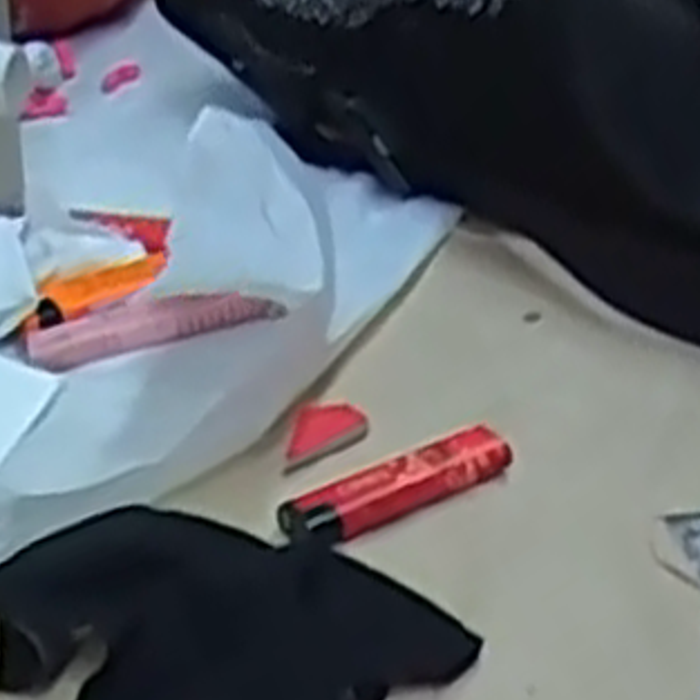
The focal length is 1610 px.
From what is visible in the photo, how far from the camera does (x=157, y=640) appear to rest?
1.311 ft

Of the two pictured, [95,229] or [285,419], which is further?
[95,229]

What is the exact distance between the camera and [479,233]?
0.625 m

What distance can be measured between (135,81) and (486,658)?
16.17 inches

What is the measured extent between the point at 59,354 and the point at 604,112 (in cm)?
23.4

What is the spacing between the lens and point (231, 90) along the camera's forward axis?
76.2 centimetres

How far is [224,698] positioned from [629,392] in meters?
0.209

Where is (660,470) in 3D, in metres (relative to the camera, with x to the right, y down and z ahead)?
(0.099, 0.038, 0.505)

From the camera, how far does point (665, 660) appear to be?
42.4 centimetres

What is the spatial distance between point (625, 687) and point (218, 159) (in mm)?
234

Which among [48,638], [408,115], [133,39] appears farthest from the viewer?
[133,39]

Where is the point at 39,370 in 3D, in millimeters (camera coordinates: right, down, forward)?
(-101, 7, 528)

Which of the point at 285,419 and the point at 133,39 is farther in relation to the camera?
the point at 133,39

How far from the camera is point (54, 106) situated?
2.360 ft

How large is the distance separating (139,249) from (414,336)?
10.7 centimetres

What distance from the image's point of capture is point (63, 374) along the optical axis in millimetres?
529

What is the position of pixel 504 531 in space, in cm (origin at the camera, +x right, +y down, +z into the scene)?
(4.6, 5.4, 47.2)

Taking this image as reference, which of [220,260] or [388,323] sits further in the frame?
[388,323]

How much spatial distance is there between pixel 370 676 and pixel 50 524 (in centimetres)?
9.4

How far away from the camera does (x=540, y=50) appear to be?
0.643m

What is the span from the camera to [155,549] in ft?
1.379

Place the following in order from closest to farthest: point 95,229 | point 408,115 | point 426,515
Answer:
point 426,515
point 95,229
point 408,115

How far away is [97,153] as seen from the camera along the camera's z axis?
2.268 ft
